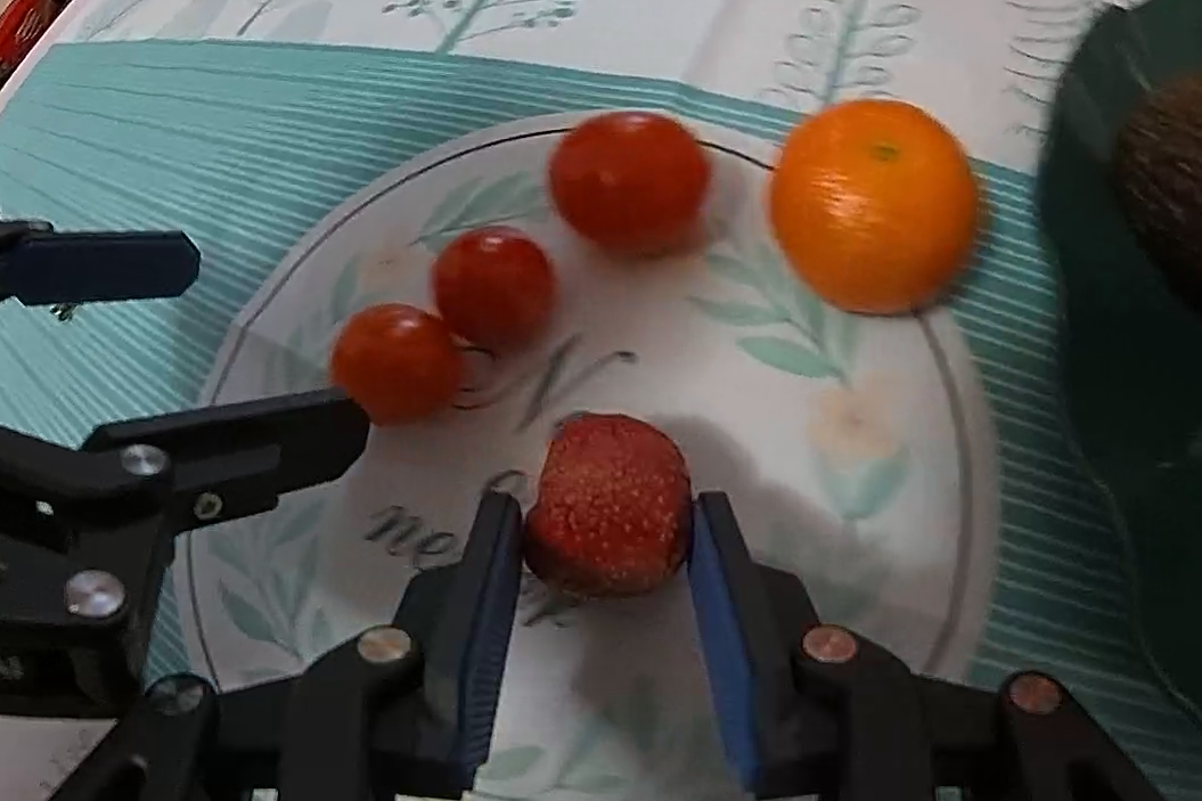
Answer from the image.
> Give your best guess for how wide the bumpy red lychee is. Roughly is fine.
Roughly 1 in
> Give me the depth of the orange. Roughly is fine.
Roughly 5 in
